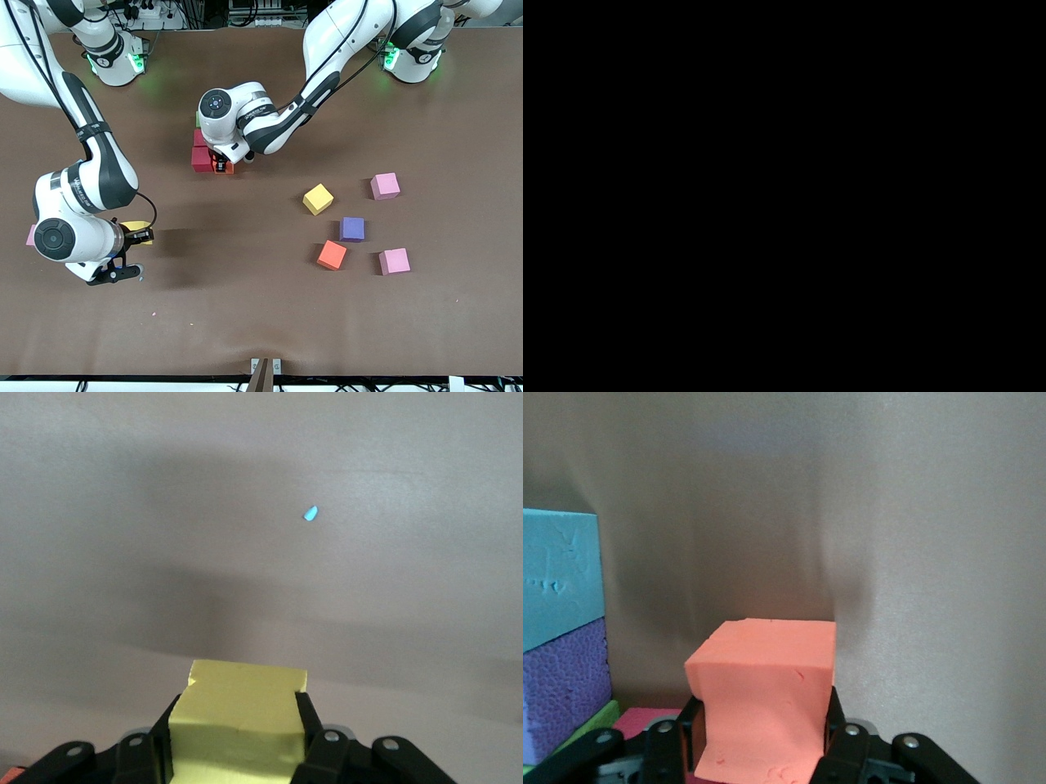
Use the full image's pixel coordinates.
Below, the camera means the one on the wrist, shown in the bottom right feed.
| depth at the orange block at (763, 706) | 130 mm |
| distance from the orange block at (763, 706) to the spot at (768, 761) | 27 mm |
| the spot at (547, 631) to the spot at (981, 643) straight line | 222 mm |
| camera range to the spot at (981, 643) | 171 mm |
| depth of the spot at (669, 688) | 200 mm |
